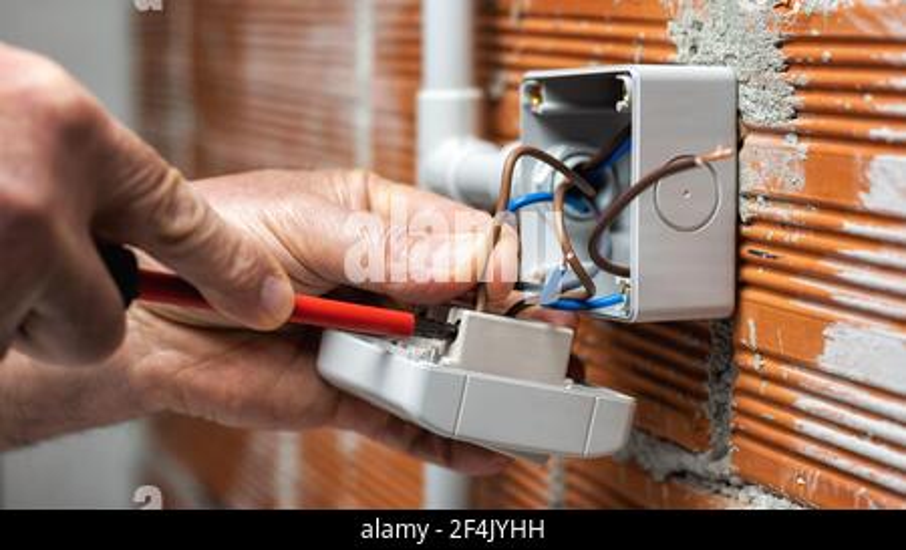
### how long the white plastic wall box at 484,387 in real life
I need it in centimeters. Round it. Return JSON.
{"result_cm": 9}

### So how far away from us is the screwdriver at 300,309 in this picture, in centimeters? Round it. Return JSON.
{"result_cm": 44}

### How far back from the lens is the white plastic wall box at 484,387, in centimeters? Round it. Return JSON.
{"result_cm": 45}

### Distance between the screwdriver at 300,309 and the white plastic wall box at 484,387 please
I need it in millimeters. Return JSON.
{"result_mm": 57}

